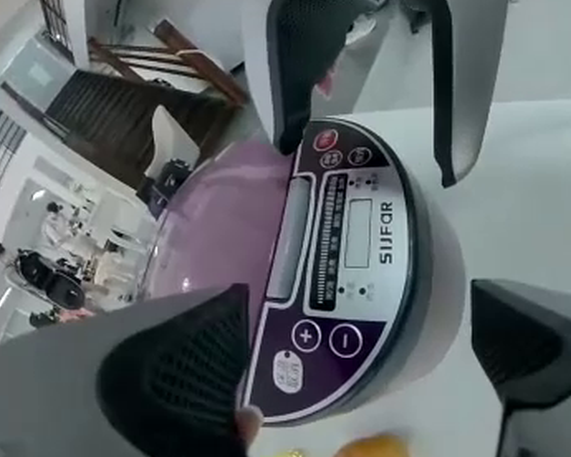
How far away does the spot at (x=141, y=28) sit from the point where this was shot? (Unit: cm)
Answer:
roughly 330.9 cm
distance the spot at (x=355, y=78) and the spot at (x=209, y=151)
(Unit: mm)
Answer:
roughly 1947 mm
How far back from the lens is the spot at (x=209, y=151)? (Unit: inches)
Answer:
roughly 111.1 in
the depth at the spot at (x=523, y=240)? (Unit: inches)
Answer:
roughly 7.7 in
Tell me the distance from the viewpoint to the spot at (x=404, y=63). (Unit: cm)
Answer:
roughly 146.7 cm
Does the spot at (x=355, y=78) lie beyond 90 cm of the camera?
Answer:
yes
